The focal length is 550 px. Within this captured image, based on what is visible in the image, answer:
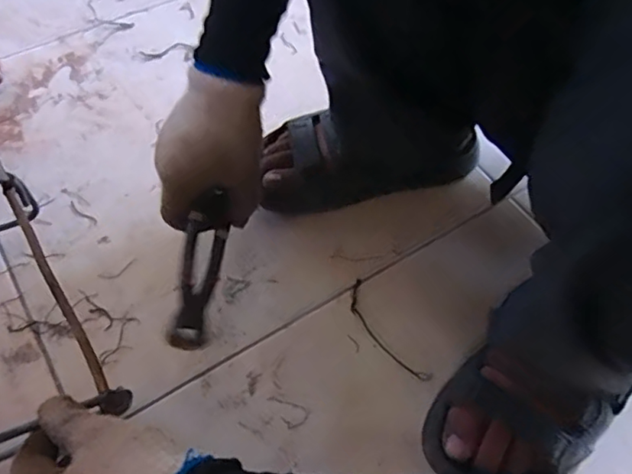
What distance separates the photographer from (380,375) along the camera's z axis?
1.676 ft

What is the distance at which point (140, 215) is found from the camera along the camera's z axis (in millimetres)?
582

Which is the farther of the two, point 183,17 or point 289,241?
point 183,17

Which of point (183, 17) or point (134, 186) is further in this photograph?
point (183, 17)

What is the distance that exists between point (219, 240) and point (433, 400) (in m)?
0.239

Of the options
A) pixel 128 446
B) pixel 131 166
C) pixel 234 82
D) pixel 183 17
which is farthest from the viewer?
pixel 183 17

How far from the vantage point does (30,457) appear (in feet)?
1.106

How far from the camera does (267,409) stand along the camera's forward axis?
1.592 feet

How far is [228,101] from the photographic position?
443 mm

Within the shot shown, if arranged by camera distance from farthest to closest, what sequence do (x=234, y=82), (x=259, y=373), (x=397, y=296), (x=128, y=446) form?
1. (x=397, y=296)
2. (x=259, y=373)
3. (x=234, y=82)
4. (x=128, y=446)

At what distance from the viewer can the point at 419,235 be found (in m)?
0.597

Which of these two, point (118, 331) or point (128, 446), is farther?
point (118, 331)

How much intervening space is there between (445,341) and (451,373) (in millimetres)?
31

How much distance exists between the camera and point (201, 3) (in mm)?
783

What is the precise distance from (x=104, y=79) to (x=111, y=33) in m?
0.095

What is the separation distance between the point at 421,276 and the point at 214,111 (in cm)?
26.6

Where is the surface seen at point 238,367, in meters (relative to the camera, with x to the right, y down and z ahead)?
(-0.071, 0.120, 0.502)

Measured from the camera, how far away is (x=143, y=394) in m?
0.475

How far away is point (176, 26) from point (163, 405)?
1.732 ft

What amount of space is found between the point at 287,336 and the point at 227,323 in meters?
0.060

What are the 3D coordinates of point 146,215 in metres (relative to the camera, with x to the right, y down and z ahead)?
(-0.184, -0.024, 0.582)

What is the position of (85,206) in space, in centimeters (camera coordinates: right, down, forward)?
(-25.1, -3.3, 58.0)

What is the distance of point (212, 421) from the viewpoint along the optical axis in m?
0.473
